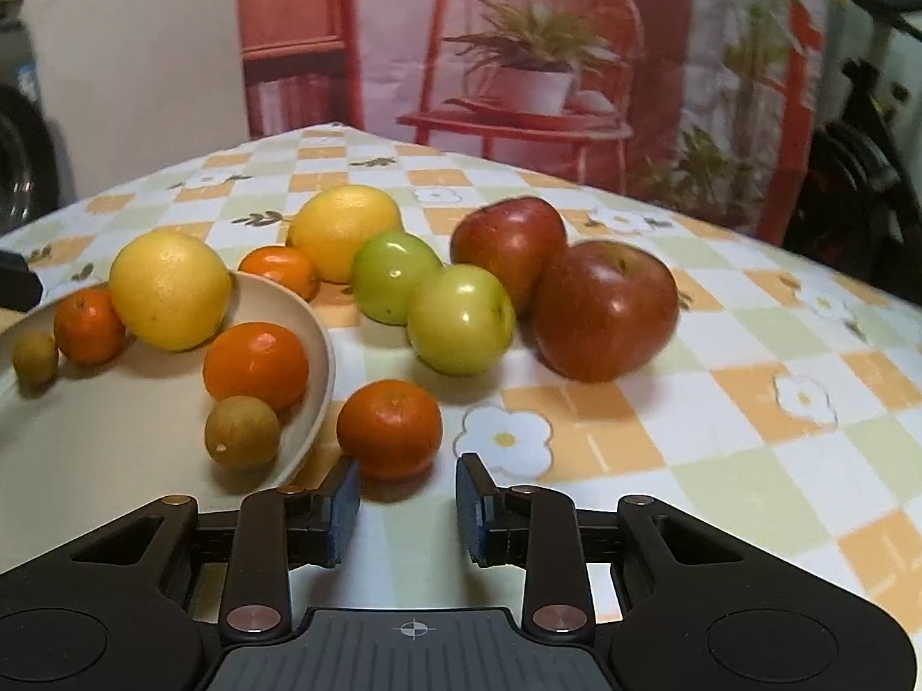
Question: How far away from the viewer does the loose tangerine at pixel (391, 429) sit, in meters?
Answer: 0.149

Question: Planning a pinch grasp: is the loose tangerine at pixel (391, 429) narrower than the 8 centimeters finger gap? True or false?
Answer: True

